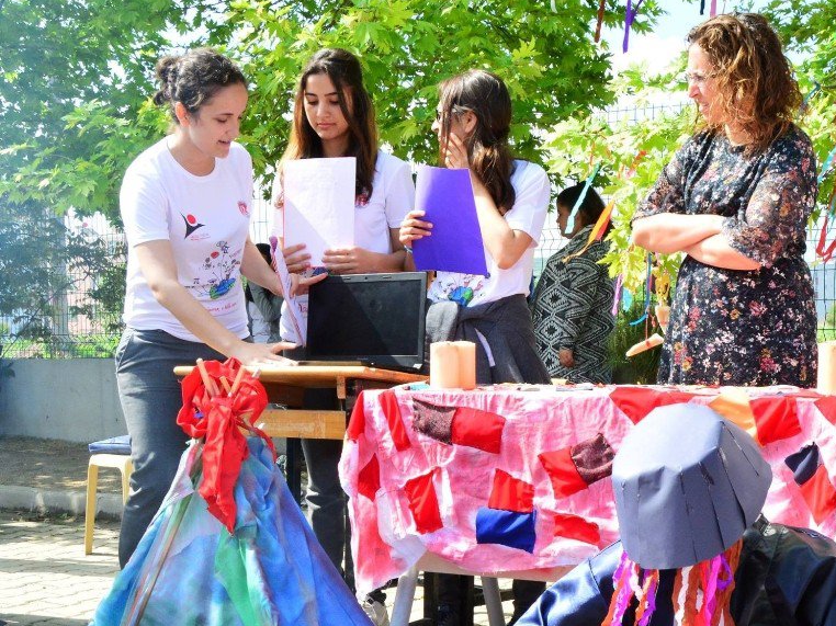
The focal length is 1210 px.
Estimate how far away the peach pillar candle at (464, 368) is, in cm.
353.1
